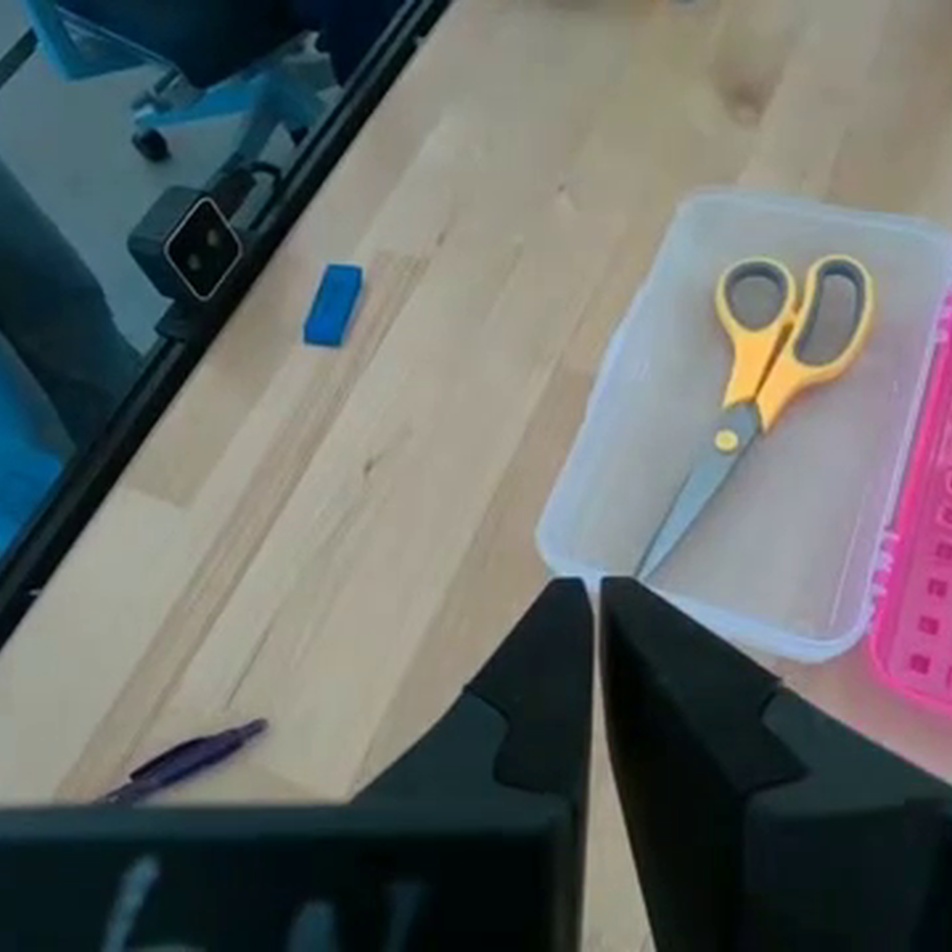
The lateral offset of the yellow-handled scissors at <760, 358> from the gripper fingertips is 0.103 metres right.
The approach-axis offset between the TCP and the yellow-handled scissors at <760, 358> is 0.304 metres.
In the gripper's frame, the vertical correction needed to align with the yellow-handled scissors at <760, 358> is 0.036 metres down.
